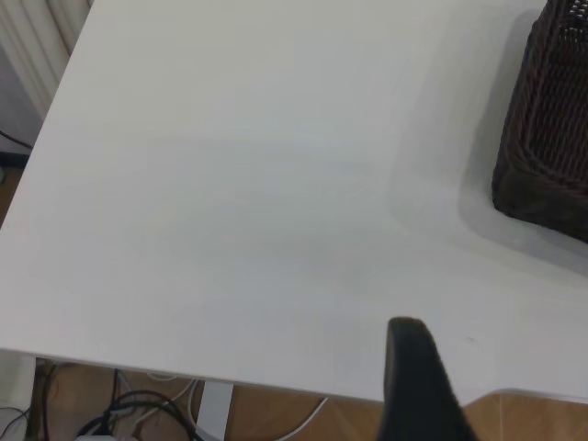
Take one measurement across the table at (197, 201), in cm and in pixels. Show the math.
Actual size ≈ 44.7 cm
Opposite edges: (13, 201), (490, 201)
Size in pixels = 490 − 13 = 477 px
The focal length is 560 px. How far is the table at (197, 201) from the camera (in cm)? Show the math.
Distance = focal length × actual size / size in pixels = 560 × 44.7 / 477 = 52.5 cm
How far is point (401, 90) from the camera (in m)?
0.602
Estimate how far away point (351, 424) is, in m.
1.310
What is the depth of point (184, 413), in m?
1.327
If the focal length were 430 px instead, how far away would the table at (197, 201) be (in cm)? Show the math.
Distance = focal length × actual size / size in pixels = 430 × 44.7 / 477 = 40.3 cm
